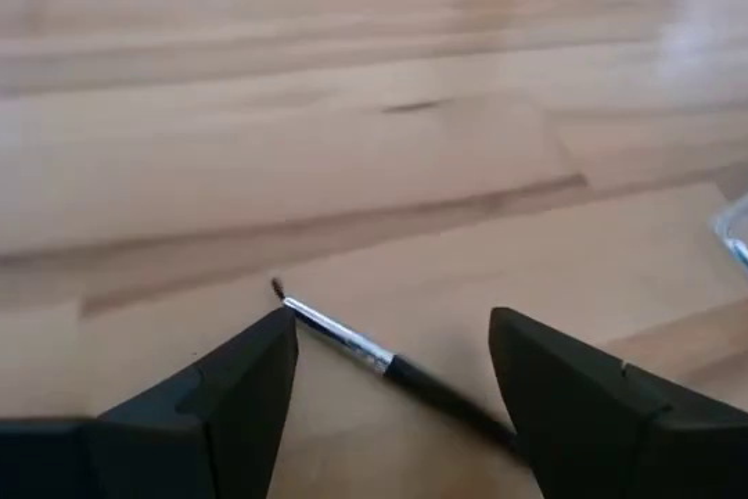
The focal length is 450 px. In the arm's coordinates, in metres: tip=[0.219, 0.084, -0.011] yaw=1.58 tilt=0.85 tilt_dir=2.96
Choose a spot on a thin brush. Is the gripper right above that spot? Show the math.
Thin brush: at (373, 355)
Going straight down, the gripper lands at: (395, 333)
Error right in the picture ≈ -0.006 m
Error up in the picture ≈ -0.006 m
Picture right, in the arm's axes = (cos(yaw), sin(yaw)) = (cos(1.58), sin(1.58)) = (-0.009, 1.000)
Picture up, in the arm's axes = (-sin(yaw), cos(yaw)) = (-1.000, -0.009)
Move = error right × picture right + error up × picture up = -0.006 × (-0.009, 1.000) + (-0.006) × (-1.000, -0.009) = (0.006, -0.006) m
New position = tip + move = (0.219, 0.084) + (0.006, -0.006) = (0.225, 0.078) m
Length of the move = √(0.006² + (-0.006)²) = 0.008 m
Lined up (within 0.02 m)? 0.008 < 0.02, so yes
